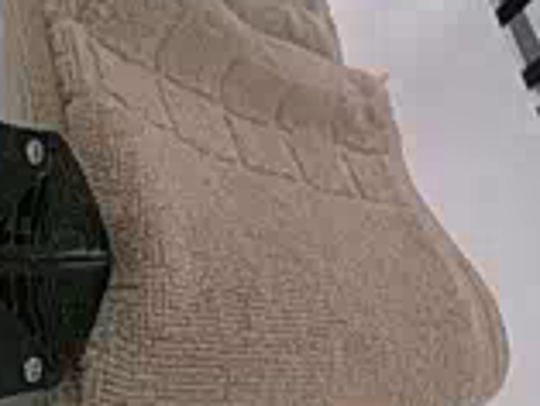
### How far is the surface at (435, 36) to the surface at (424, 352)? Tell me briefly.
I'd say 36.8 cm.

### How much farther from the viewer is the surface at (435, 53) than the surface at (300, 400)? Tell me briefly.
Depth difference is 32.7 cm.

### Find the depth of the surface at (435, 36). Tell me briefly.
That's 59.6 cm.

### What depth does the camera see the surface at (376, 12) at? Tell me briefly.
That's 55.8 cm.

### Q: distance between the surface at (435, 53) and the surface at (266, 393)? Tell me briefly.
roughly 40.0 cm

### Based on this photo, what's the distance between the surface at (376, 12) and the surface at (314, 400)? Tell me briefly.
I'd say 37.7 cm.

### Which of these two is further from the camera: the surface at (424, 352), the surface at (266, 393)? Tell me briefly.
The more distant is the surface at (424, 352).

